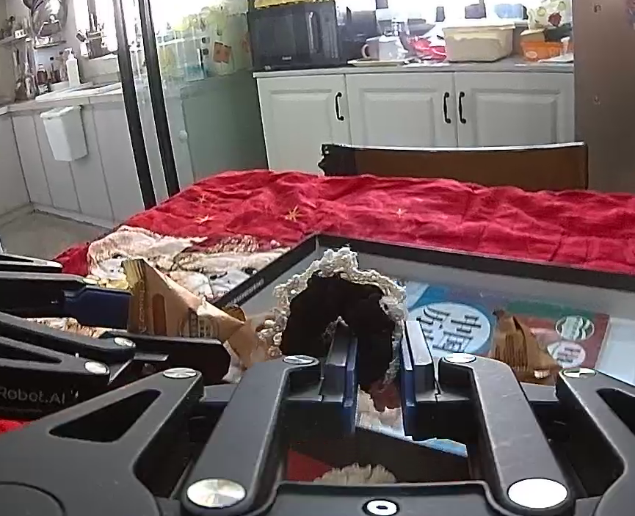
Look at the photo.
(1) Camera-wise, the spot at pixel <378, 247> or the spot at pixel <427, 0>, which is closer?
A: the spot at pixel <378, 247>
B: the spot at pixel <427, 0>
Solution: A
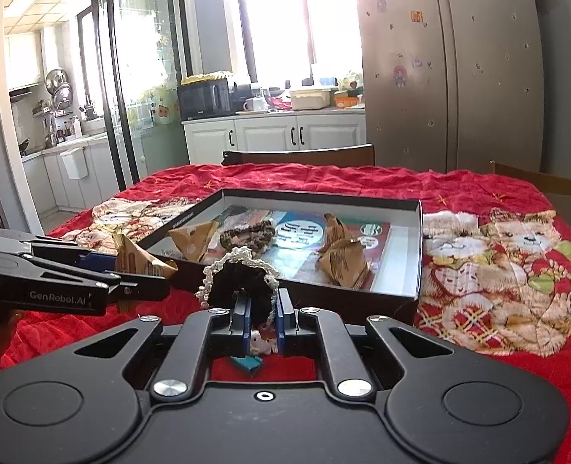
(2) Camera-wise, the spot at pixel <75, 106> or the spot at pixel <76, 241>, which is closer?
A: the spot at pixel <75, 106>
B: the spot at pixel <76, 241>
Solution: B
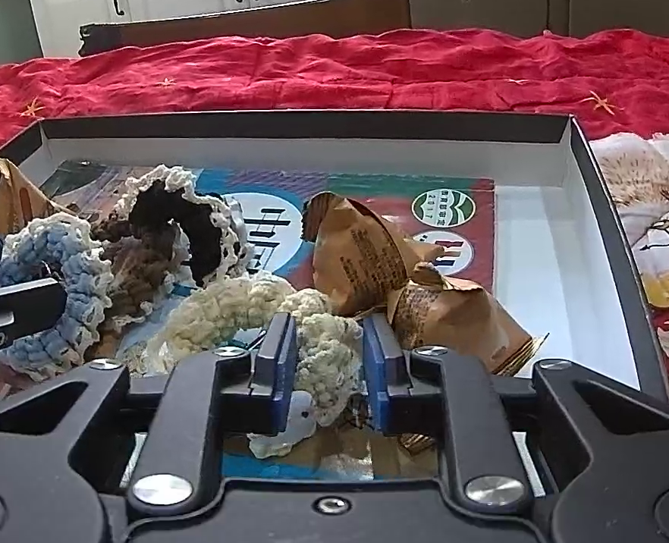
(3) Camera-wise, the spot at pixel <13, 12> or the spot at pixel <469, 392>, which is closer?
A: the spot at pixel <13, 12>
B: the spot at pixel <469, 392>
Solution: B
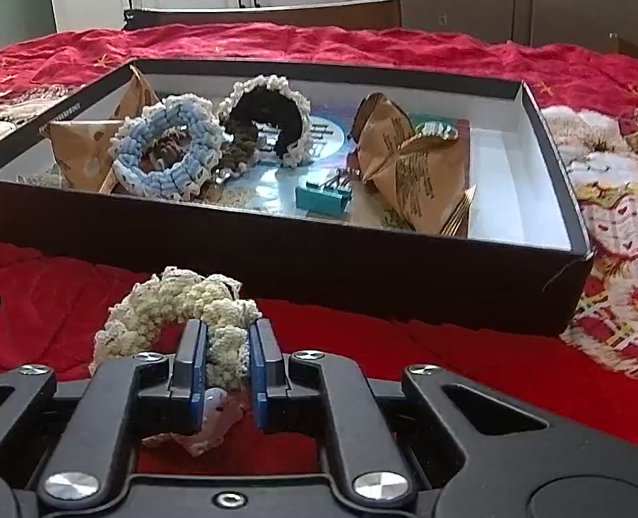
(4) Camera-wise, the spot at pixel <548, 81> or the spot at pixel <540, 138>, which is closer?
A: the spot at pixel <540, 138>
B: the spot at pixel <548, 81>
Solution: A
